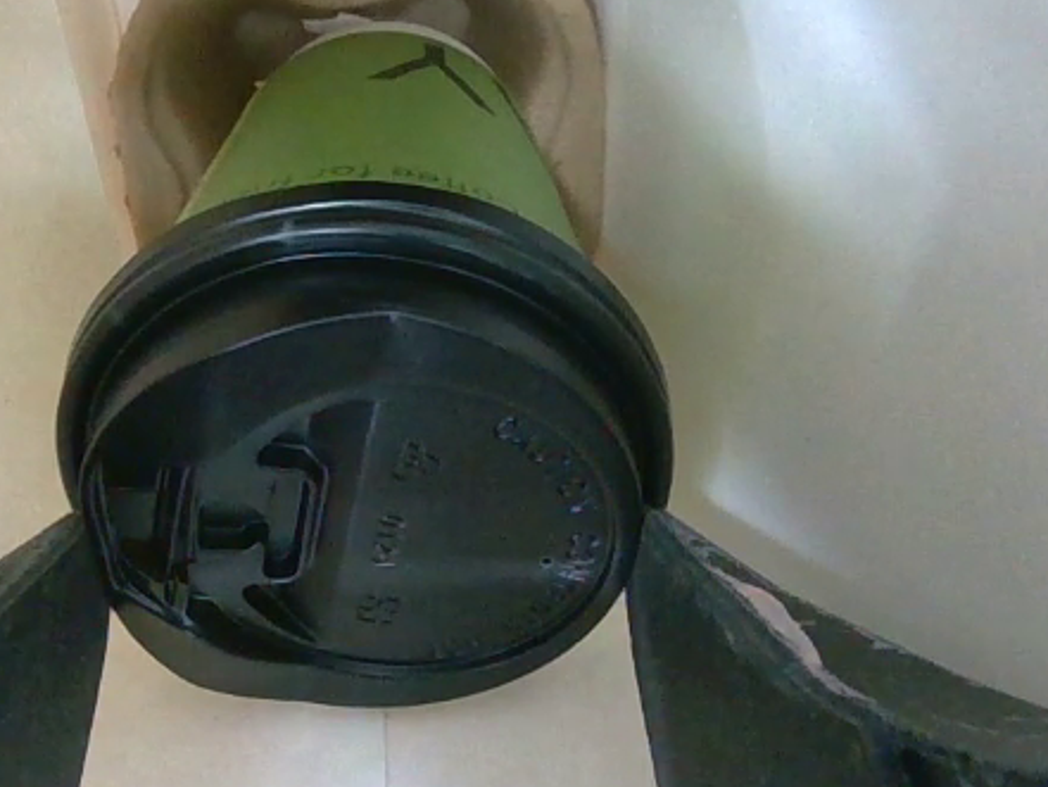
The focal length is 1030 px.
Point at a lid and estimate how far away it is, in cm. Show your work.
Location: (362, 417)
Edge pixels: (62, 445), (664, 445)
Span in the image = 664 - 62 = 602 px
Real span ≈ 8.0 cm
Distance = focal length · real span / span in the image = 1030 · 8.0 / 602 = 13.7 cm
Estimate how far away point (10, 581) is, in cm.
11.2
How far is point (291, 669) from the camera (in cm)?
15.0
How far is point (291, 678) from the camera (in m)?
0.15
